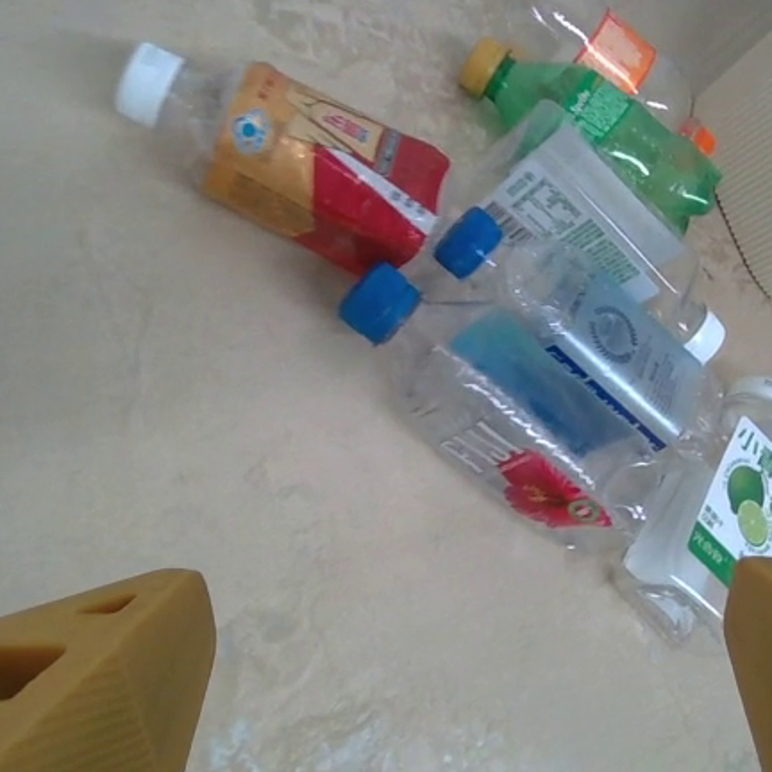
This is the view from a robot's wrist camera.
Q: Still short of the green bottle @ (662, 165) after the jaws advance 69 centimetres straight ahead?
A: no
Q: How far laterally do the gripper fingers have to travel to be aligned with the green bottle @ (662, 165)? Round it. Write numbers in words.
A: right: eleven centimetres
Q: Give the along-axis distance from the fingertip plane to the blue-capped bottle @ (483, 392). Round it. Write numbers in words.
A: seventeen centimetres
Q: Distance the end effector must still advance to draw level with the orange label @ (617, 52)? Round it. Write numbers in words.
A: thirty-seven centimetres
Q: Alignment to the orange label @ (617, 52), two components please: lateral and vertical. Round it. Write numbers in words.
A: right: nine centimetres, up: four centimetres
